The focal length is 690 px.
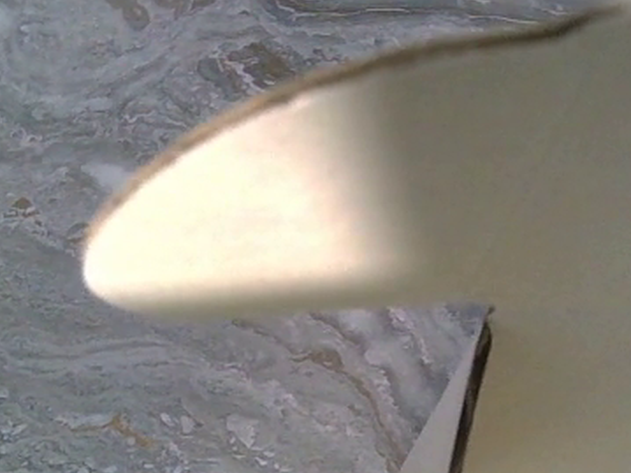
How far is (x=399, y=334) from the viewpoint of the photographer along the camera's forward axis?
22.1 cm

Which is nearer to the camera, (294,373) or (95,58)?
(294,373)

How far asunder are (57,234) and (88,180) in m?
0.026

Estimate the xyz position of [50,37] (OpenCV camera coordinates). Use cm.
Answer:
(-10.9, -8.2, 30.3)

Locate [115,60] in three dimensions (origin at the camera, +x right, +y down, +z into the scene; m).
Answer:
(-0.081, -0.072, 0.297)

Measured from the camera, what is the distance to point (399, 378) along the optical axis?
0.211 metres

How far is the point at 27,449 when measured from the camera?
0.191m

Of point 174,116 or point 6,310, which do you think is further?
point 174,116

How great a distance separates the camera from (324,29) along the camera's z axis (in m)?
0.323

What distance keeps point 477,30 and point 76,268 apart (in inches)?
8.52

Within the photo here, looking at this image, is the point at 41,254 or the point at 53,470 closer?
the point at 53,470

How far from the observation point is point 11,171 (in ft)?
0.835

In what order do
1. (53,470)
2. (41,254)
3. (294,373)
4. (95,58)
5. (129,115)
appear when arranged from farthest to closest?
(95,58) > (129,115) > (41,254) > (294,373) > (53,470)

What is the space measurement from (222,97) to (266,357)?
0.399 ft

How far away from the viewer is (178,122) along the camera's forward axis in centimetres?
27.7

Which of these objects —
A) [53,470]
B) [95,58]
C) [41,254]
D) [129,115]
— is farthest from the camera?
[95,58]

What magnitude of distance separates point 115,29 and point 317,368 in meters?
0.183

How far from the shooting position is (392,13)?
0.337 meters

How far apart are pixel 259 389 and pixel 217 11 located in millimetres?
191

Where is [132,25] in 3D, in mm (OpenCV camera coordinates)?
(-78, -91, 313)

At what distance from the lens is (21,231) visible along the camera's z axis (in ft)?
0.782

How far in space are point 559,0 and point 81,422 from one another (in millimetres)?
307

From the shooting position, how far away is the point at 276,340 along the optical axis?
8.55 inches
